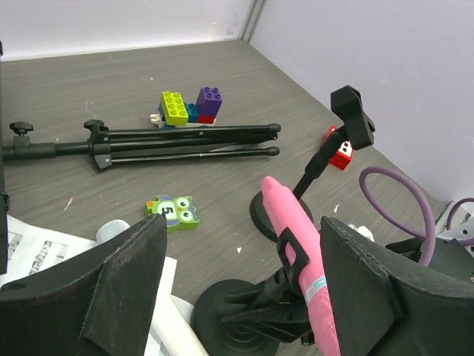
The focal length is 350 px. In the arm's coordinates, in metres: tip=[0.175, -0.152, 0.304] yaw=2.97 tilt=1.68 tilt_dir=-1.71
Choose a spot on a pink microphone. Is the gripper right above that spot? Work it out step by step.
Pink microphone: at (286, 214)
Where the gripper would land: below the image
Error right in the image ≈ 0.078 m
Error up in the image ≈ 0.108 m
Image right, in the arm's axes = (cos(yaw), sin(yaw)) = (cos(2.97), sin(2.97)) = (-0.985, 0.171)
Image up, in the arm's axes = (-sin(yaw), cos(yaw)) = (-0.171, -0.985)
Move = error right * image right + error up * image up = 0.078 * (-0.985, 0.171) + 0.108 * (-0.171, -0.985) = (-0.095, -0.093) m
Goal = tip + move = (0.175, -0.152) + (-0.095, -0.093) = (0.080, -0.245) m
Distance to move = sqrt((-0.095)^2 + (-0.093)^2) = 0.133 m
Lined up (within 0.02 m)? 0.133 >= 0.02, so no
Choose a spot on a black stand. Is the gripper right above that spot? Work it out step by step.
Black stand: at (357, 128)
Where the gripper would land: below the image
Error right in the image ≈ 0.176 m
Error up in the image ≈ 0.255 m
Image right, in the arm's axes = (cos(yaw), sin(yaw)) = (cos(2.97), sin(2.97)) = (-0.985, 0.171)
Image up, in the arm's axes = (-sin(yaw), cos(yaw)) = (-0.171, -0.985)
Move = error right * image right + error up * image up = 0.176 * (-0.985, 0.171) + 0.255 * (-0.171, -0.985) = (-0.217, -0.221) m
Goal = tip + move = (0.175, -0.152) + (-0.217, -0.221) = (-0.042, -0.373) m
Distance to move = sqrt((-0.217)^2 + (-0.221)^2) = 0.310 m
Lined up (within 0.02 m)? 0.310 >= 0.02, so no
